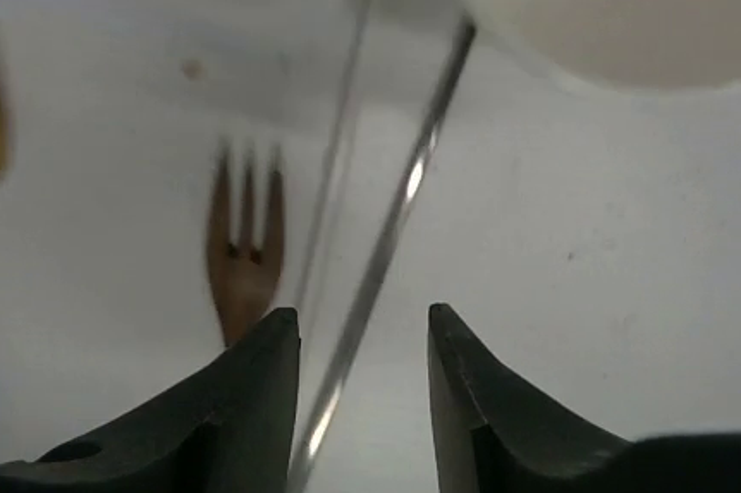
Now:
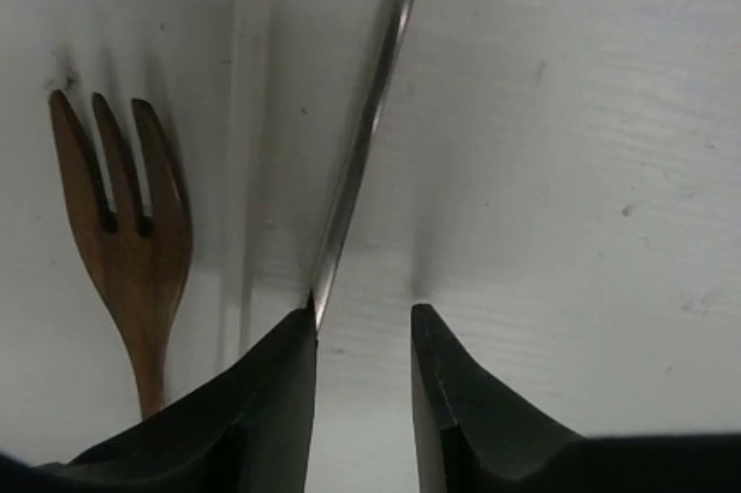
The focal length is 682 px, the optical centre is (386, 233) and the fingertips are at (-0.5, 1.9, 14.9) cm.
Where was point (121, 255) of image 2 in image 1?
[236, 275]
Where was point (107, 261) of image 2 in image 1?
[226, 279]
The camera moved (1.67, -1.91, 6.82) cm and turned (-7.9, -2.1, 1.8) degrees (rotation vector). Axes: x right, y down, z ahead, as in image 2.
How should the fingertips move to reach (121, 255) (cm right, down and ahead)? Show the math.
Same point in image 1: (236, 275)
Lens distortion: small
Without the rotation = (236, 275) rotated by (7.9, 2.1, -1.8) degrees = (262, 185)
Disparity in x = 262 − 121 = 141 px
Pixels from centre = 262 − 386 = -124 px
Depth = (focal length × move right − pixels from centre × move ahead) ÷ disparity = (682 × 1.67 − (-124) × 6.82) ÷ 141 = (1138.94 − (-845.68)) ÷ 141 = 1984.62 ÷ 141 = 14.1 cm
Right of the camera = (x − centre x) × depth ÷ focal length = (121 − 386) × 14.1 ÷ 682 = -5.5 cm
Down from the camera = (y − centre y) × depth ÷ focal length = (255 − 233) × 14.1 ÷ 682 = 0.5 cm
From the fingertips = (right, down, depth) − fingertips = (-5.5, 0.5, 14.1) − (-0.5, 1.9, 14.9) = (-5.0, -1.4, -0.8) cm
Would closing now pinch that exact spot? maybe
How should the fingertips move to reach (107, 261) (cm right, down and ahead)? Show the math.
Same point in image 1: (226, 279)
Lens distortion: small
Without the rotation = (226, 279) rotated by (7.9, 2.1, -1.8) degrees = (252, 189)
Disparity in x = 252 − 107 = 145 px
Pixels from centre = 252 − 386 = -134 px
Depth = (focal length × move right − pixels from centre × move ahead) ÷ disparity = (682 × 1.67 − (-134) × 6.82) ÷ 145 = (1138.94 − (-913.88)) ÷ 145 = 2052.82 ÷ 145 = 14.2 cm
Right of the camera = (x − centre x) × depth ÷ focal length = (107 − 386) × 14.2 ÷ 682 = -5.8 cm
Down from the camera = (y − centre y) × depth ÷ focal length = (261 − 233) × 14.2 ÷ 682 = 0.6 cm
From the fingertips = (right, down, depth) − fingertips = (-5.8, 0.6, 14.2) − (-0.5, 1.9, 14.9) = (-5.3, -1.3, -0.7) cm
Would closing now pinch that exact spot? no
